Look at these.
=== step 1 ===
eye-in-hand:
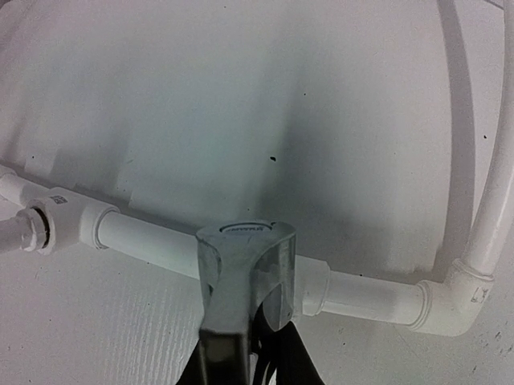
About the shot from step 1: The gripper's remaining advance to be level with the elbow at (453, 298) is 23 millimetres.
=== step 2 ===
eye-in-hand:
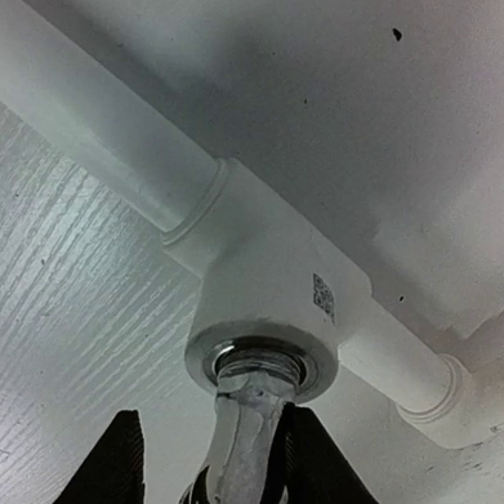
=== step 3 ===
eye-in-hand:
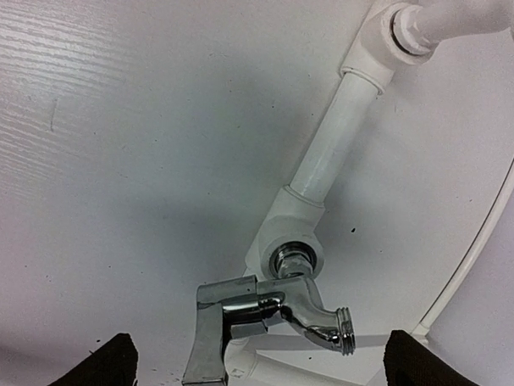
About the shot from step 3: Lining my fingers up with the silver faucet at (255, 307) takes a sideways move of 5 millimetres left.
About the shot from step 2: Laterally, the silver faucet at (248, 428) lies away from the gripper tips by 4 millimetres right.
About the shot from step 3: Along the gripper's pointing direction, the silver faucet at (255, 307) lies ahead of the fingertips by 29 millimetres.
